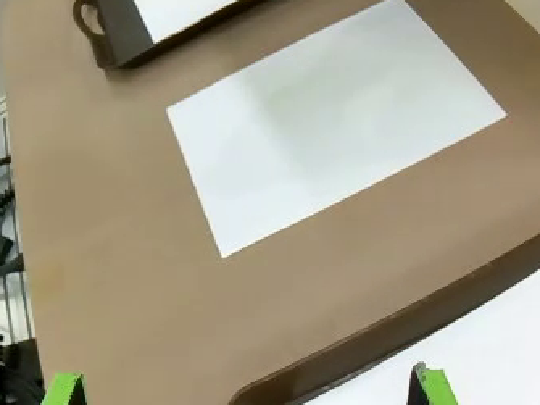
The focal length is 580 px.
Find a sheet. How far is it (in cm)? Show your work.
Pixel: (368, 96)
Opposite edges: (193, 184), (451, 54)
Span in the image = sqrt((451 - 193)**2 + (184 - 54)**2) = 289 px
Physical span ~ 29.1 cm
Depth = focal length * physical span / span in the image = 580 * 29.1 / 289 = 58.4 cm
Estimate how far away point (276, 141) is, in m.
0.564
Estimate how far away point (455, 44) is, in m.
0.555
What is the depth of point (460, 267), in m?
0.438
